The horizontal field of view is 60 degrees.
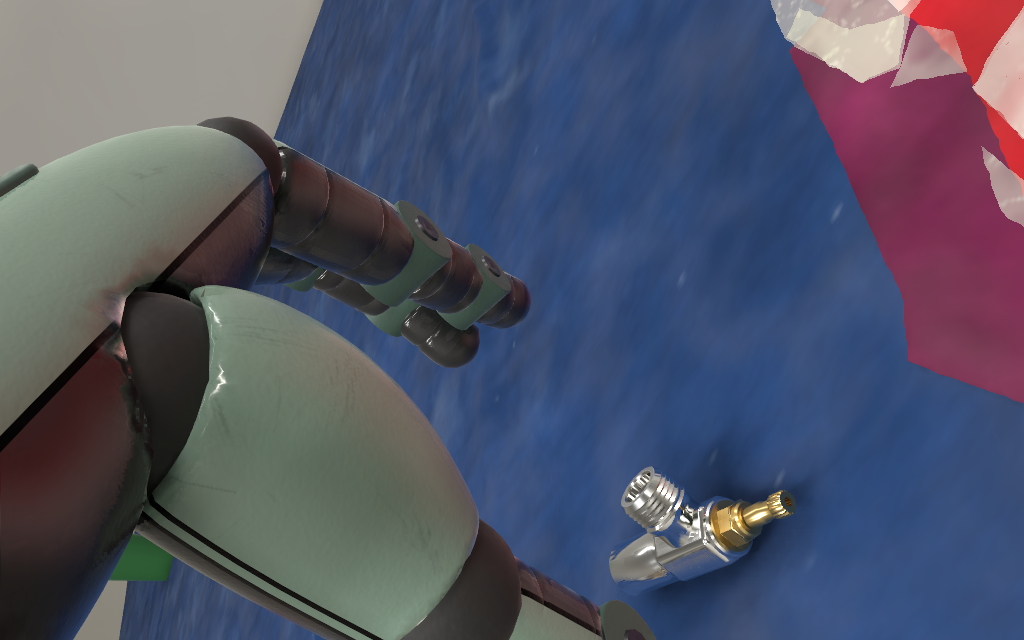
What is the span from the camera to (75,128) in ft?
4.340

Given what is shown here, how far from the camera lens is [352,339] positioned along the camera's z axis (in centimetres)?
73.4

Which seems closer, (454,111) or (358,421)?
(358,421)

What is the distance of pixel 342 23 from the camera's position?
1.081 m

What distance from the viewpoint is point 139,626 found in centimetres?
145.7

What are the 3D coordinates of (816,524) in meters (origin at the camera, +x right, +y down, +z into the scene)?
(0.090, 0.060, 0.261)

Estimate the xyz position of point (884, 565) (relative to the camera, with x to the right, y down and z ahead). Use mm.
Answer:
(100, 66, 237)

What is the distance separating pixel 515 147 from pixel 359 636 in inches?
17.96

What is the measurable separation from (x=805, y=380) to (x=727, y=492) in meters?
0.048

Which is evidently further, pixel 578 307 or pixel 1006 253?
pixel 578 307

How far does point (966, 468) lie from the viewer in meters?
0.222

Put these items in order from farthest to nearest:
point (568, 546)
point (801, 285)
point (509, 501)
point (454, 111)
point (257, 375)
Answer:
point (454, 111), point (509, 501), point (568, 546), point (801, 285), point (257, 375)

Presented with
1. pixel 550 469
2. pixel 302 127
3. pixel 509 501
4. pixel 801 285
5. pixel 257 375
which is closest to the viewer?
pixel 257 375

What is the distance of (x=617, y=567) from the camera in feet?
1.013

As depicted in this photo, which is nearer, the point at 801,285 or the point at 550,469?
the point at 801,285

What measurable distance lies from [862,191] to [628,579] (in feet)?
0.492

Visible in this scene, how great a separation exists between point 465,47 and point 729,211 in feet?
1.213

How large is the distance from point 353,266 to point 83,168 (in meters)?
0.054

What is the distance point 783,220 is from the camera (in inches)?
11.92

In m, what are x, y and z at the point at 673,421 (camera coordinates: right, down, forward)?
(0.061, 0.038, 0.331)

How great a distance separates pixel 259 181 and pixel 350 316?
659 millimetres

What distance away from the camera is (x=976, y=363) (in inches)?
8.81

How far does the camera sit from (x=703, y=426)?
0.315 meters
